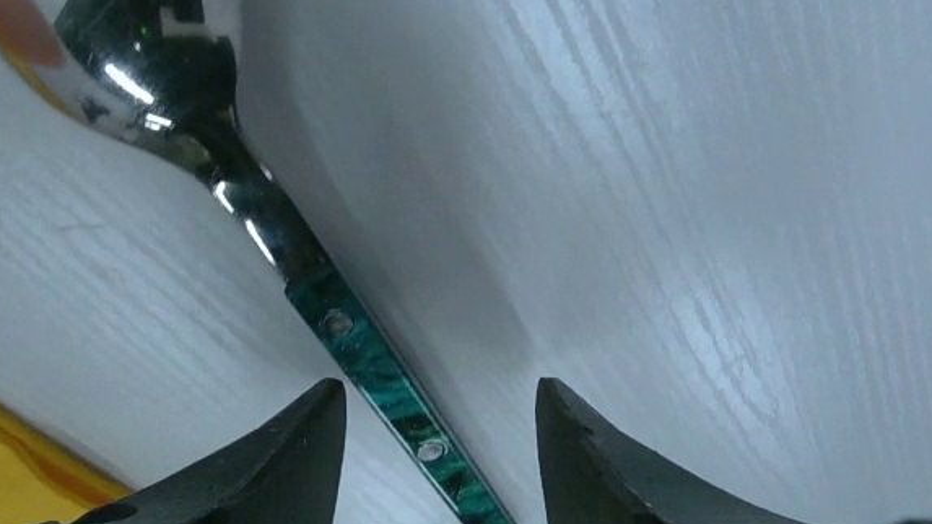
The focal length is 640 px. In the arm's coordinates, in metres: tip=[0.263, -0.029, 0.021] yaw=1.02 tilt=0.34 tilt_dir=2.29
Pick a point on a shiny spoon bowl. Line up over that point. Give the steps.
Shiny spoon bowl: at (109, 5)
Spot straight below the gripper: (436, 367)
Error right in the picture ≈ -0.050 m
Error up in the picture ≈ 0.083 m
Picture right, in the arm's axes = (cos(yaw), sin(yaw)) = (cos(1.02), sin(1.02)) = (0.523, 0.852)
Picture up, in the arm's axes = (-sin(yaw), cos(yaw)) = (-0.852, 0.523)
Move = error right · picture right + error up · picture up = -0.050 · (0.523, 0.852) + 0.083 · (-0.852, 0.523) = (-0.097, 0.001) m
Target = tip + move = (0.263, -0.029) + (-0.097, 0.001) = (0.166, -0.028) m
Distance to move = √((-0.097)² + 0.001²) = 0.097 m
Lined up already (within 0.02 m)? 0.097 ≥ 0.02, so no
